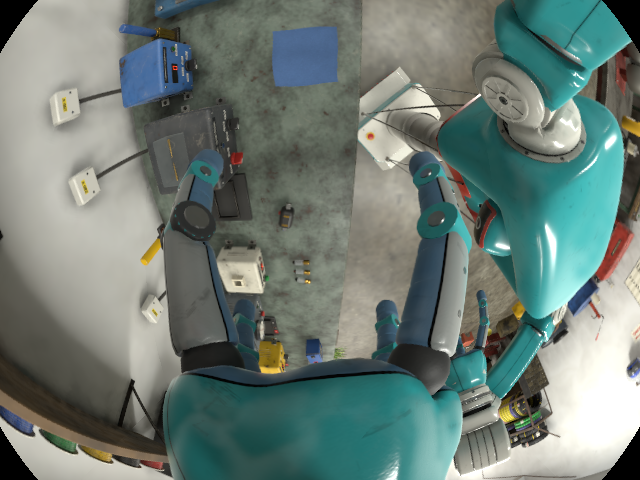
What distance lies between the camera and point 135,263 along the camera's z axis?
0.525 metres

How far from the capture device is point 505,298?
2.437 metres

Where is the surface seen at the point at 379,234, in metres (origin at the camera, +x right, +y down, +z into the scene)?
(0.468, -0.043, 1.715)

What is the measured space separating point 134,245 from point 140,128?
0.359 m

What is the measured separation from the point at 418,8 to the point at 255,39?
4.010ft

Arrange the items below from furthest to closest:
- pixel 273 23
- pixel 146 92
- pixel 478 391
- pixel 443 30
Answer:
pixel 443 30, pixel 273 23, pixel 146 92, pixel 478 391

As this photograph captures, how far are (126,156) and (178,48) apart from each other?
352 millimetres

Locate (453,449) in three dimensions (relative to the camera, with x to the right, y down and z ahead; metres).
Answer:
(0.033, 0.052, 0.030)

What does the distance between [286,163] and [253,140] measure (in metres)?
0.108

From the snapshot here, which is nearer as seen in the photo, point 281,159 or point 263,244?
point 281,159

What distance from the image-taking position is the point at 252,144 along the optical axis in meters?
0.526

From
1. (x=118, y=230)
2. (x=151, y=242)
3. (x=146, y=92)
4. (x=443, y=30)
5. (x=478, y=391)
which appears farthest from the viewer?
(x=443, y=30)

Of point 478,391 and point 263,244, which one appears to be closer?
point 478,391

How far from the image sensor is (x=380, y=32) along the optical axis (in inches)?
33.56

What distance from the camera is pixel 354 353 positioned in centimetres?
302.9

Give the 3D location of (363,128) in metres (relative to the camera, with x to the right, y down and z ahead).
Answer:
(0.220, -0.565, 1.021)

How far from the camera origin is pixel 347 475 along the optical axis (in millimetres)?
18

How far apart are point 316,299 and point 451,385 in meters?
0.716

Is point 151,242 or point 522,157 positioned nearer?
point 522,157

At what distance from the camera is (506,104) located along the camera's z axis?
13.3 centimetres

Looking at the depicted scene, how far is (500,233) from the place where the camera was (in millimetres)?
294

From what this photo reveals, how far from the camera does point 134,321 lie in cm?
48.9

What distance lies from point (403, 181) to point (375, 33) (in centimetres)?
100.3
